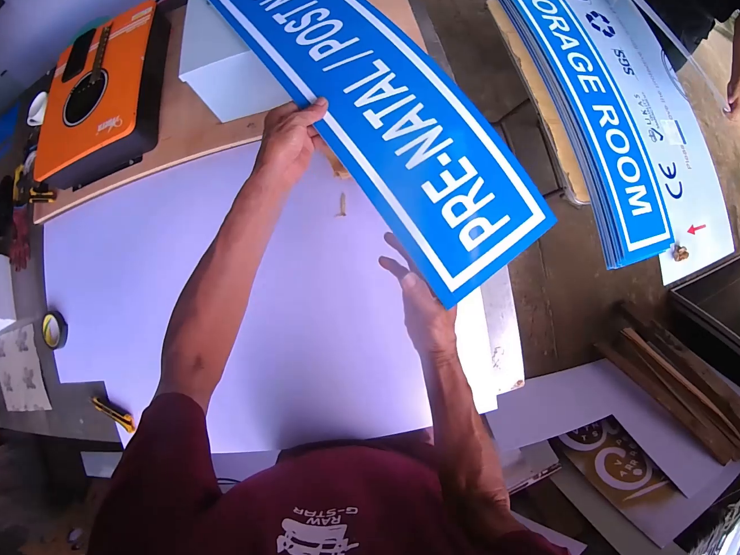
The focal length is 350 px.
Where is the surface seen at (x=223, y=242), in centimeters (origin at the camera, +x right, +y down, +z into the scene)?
(-15.6, -3.7, 34.9)

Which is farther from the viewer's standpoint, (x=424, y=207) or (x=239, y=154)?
(x=239, y=154)

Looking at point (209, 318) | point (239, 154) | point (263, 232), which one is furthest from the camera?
point (239, 154)

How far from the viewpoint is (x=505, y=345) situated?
0.63m

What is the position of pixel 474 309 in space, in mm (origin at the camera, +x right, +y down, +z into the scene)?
(189, 57, 613)

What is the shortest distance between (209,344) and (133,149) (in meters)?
0.53

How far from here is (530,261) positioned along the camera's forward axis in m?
1.36

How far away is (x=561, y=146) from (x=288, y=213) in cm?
59.4

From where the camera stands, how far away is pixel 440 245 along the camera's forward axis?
1.332 feet

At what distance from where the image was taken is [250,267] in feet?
1.23

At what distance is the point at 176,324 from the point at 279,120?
0.26 m

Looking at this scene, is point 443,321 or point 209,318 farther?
point 443,321

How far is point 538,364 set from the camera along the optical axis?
1.33 m

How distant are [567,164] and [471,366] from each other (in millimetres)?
471

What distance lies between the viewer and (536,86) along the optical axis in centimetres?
64.7

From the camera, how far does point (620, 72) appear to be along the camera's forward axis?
25.93 inches

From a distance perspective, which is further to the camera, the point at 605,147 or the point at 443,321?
the point at 605,147

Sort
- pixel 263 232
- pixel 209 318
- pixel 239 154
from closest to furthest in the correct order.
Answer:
1. pixel 209 318
2. pixel 263 232
3. pixel 239 154

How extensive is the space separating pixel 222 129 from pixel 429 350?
0.58 m

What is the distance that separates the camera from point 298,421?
1.903 ft

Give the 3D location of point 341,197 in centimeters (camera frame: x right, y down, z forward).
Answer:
(-5.2, -14.7, 62.5)

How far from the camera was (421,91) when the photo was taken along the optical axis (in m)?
0.41

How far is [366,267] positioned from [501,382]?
344mm
